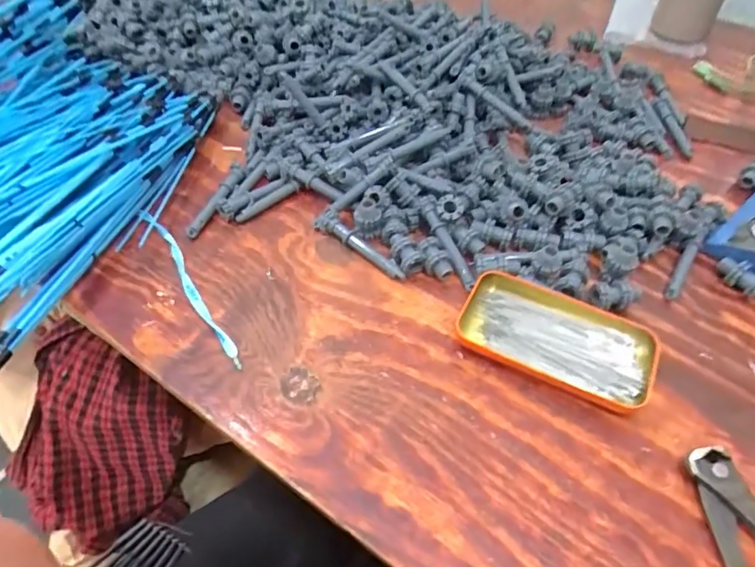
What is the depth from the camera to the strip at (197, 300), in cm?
44.6
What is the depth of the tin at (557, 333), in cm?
40.5
